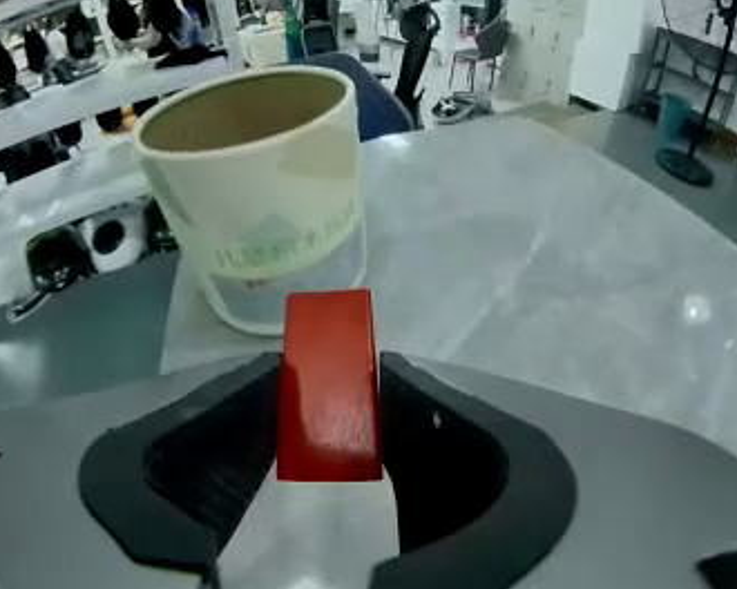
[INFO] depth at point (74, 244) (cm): 130.2
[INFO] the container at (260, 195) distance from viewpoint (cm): 18.7
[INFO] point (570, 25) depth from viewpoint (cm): 206.1
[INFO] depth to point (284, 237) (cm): 22.1
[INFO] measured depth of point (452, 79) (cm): 318.3
